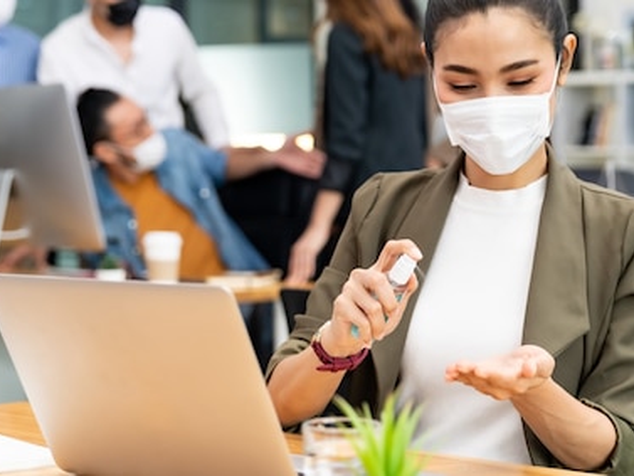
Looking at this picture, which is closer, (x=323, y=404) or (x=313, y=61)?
(x=323, y=404)

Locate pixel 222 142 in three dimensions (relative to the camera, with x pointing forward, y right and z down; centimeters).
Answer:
(491, -29, -30)

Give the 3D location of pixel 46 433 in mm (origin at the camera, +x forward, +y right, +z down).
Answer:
(1557, -266, 192)

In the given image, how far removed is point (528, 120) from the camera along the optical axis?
179 centimetres

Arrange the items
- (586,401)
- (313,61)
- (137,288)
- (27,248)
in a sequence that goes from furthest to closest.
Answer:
(313,61) > (27,248) > (586,401) > (137,288)

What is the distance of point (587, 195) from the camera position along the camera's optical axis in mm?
1838

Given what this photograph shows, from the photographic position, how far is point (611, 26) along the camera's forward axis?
7.39 meters

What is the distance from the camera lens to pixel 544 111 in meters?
1.80

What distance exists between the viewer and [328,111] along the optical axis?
407 cm

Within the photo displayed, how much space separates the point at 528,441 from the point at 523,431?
0.02 metres

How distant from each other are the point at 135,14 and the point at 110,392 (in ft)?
10.3

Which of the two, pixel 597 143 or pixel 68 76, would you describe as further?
pixel 597 143

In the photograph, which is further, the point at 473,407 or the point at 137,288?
the point at 473,407

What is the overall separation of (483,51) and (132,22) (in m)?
2.83

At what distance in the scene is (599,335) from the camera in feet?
5.83

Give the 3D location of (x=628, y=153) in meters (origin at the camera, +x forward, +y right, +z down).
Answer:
(7.32, 1.42, -0.38)

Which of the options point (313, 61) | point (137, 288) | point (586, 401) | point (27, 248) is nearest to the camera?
point (137, 288)

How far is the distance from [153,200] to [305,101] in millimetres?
3103

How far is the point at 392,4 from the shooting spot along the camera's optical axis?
13.0 ft

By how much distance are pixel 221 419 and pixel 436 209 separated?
1.99 feet

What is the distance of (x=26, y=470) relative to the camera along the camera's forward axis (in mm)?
1575

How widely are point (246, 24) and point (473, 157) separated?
5.25 metres

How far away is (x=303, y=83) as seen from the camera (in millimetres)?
7268
